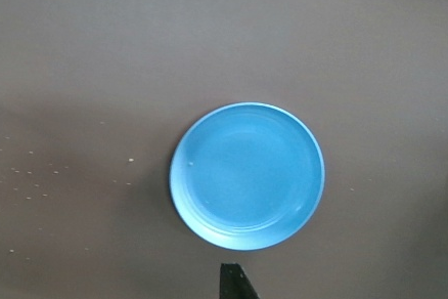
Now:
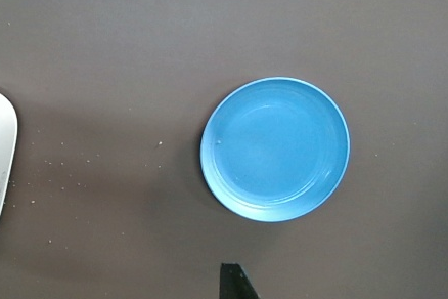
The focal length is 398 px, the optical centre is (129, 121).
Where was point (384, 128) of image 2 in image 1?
[361, 163]
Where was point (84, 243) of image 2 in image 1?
[46, 255]
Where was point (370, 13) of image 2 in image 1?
[356, 45]
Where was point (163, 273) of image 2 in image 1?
[125, 293]
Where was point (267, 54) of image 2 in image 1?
[247, 78]
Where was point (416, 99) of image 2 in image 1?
[397, 136]
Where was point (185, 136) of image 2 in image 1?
[157, 155]
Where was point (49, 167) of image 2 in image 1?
[16, 175]
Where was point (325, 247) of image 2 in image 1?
[293, 279]
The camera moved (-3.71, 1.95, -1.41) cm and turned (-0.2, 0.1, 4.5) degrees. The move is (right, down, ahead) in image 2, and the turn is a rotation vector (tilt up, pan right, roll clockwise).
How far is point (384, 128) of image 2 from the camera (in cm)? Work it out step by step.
Same point in image 1: (361, 163)
Lens distortion: small
Corrected for the turn = (361, 163) rotated by (0.2, -0.1, -4.5) degrees = (363, 143)
Disparity in x = 363 - 384 = -21 px
Pixels from centre = 363 - 129 = 234 px
Depth = (focal length * move right - pixels from centre * move ahead) / disparity = (398 * (-3.71) - 234 * (-1.41)) / (-21) = (-1476.58 - (-329.94)) / (-21) = -1146.64 / (-21) = 54.6 cm
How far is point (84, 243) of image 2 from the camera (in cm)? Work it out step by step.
Same point in image 1: (46, 255)
Lens distortion: small
Corrected for the turn = (46, 255) rotated by (0.2, -0.1, -4.5) degrees = (56, 260)
Disparity in x = 56 - 84 = -28 px
Pixels from centre = 56 - 129 = -73 px
Depth = (focal length * move right - pixels from centre * move ahead) / disparity = (398 * (-3.71) - (-73) * (-1.41)) / (-28) = (-1476.58 - 102.93) / (-28) = -1579.51 / (-28) = 56.4 cm
